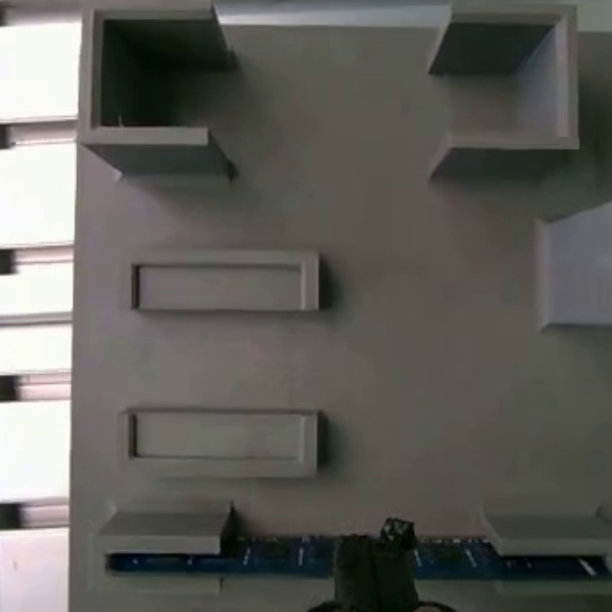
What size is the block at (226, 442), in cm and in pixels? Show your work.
True size ≈ 5.6 cm
Edge pixels: (121, 442), (317, 442)
Size in the image = 317 − 121 = 196 px
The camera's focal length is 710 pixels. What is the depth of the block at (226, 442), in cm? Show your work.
Depth = focal length × true size ÷ size in the image = 710 × 5.6 ÷ 196 = 20.3 cm
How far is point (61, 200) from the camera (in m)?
0.220
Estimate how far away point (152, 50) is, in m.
0.200
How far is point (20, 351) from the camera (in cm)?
22.0
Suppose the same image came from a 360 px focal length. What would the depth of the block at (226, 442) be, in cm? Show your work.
Depth = focal length × true size ÷ size in the image = 360 × 5.6 ÷ 196 = 10.3 cm
